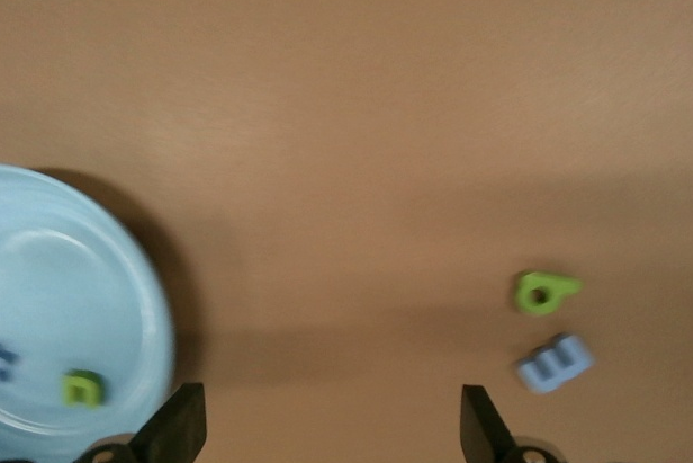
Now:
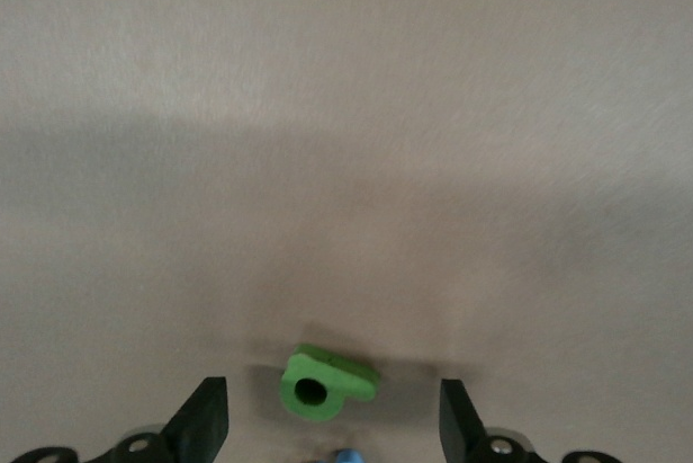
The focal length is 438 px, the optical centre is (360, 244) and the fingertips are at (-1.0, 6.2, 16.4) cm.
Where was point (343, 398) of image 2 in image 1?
[562, 294]
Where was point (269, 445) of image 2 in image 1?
[511, 342]
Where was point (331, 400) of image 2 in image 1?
[553, 297]
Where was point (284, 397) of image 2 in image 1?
[519, 303]
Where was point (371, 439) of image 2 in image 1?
[579, 321]
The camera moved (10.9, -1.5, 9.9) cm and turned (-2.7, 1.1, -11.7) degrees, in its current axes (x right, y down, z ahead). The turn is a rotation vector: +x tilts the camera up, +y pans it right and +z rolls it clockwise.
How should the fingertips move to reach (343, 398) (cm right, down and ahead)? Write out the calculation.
In image 1: (562, 294)
Lens distortion: small
With the camera's turn undone = (562, 294) rotated by (2.7, -1.1, 11.7) degrees = (539, 311)
Parallax in x = 539 − 343 = 196 px
Pixels from centre = 539 − 360 = 179 px
Depth = (focal length × move right − pixels from centre × move ahead) ÷ parallax = (438 × 10.9 − 179 × 9.9) ÷ 196 = (4774.2 − 1772.1) ÷ 196 = 3002.1 ÷ 196 = 15.3 cm
Right of the camera = (x − centre x) × depth ÷ focal length = (343 − 360) × 15.3 ÷ 438 = -0.6 cm
Down from the camera = (y − centre y) × depth ÷ focal length = (398 − 244) × 15.3 ÷ 438 = 5.4 cm
Offset = (right, down, depth) − fingertips = (-0.6, 5.4, 15.3) − (-1.0, 6.2, 16.4) = (0.4, -0.8, -1.1) cm
Would the fingertips close on that exact spot? yes
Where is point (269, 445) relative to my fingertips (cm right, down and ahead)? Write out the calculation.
In image 1: (511, 342)
Lens distortion: small
With the camera's turn undone = (511, 342) rotated by (2.7, -1.1, 11.7) degrees = (480, 347)
Parallax in x = 480 − 269 = 211 px
Pixels from centre = 480 − 360 = 120 px
Depth = (focal length × move right − pixels from centre × move ahead) ÷ parallax = (438 × 10.9 − 120 × 9.9) ÷ 211 = (4774.2 − 1188) ÷ 211 = 3586.2 ÷ 211 = 17.0 cm
Right of the camera = (x − centre x) × depth ÷ focal length = (269 − 360) × 17.0 ÷ 438 = -3.5 cm
Down from the camera = (y − centre y) × depth ÷ focal length = (445 − 244) × 17.0 ÷ 438 = 7.8 cm
Offset = (right, down, depth) − fingertips = (-3.5, 7.8, 17.0) − (-1.0, 6.2, 16.4) = (-2.5, 1.6, 0.6) cm
Would the fingertips close on that exact spot? maybe
